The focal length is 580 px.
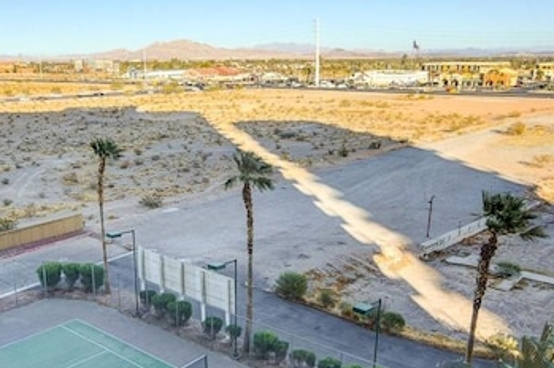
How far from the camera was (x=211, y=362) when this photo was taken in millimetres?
21929

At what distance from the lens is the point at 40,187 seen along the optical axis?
49.9 m

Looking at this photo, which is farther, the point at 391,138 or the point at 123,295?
the point at 391,138

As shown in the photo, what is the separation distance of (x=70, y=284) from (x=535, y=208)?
36.4 m

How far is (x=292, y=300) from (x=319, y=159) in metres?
37.7

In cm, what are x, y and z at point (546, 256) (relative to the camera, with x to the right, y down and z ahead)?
(1619, 450, 3717)

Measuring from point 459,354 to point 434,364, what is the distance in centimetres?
124

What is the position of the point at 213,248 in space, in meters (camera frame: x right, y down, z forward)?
(-3.89, 3.92, 34.80)

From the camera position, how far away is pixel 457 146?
7315cm

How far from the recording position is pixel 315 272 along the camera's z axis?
32193 mm

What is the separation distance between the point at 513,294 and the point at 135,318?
19.2 meters

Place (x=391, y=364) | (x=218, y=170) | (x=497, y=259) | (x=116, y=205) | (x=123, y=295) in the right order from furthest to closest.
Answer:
(x=218, y=170) → (x=116, y=205) → (x=497, y=259) → (x=123, y=295) → (x=391, y=364)

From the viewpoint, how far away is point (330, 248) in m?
36.4

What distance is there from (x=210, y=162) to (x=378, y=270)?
32.6 m

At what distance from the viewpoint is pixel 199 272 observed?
23630 mm

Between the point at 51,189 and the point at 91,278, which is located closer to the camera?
the point at 91,278

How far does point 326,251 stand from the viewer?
35.8 meters

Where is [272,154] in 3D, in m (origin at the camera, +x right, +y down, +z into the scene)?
(-0.70, -3.25, 66.79)

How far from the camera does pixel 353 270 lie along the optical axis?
33.2 metres

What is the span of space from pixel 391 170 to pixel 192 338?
39797mm

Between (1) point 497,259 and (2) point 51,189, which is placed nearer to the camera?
(1) point 497,259

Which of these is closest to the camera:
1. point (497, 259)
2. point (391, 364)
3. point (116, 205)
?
point (391, 364)

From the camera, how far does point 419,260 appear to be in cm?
3541
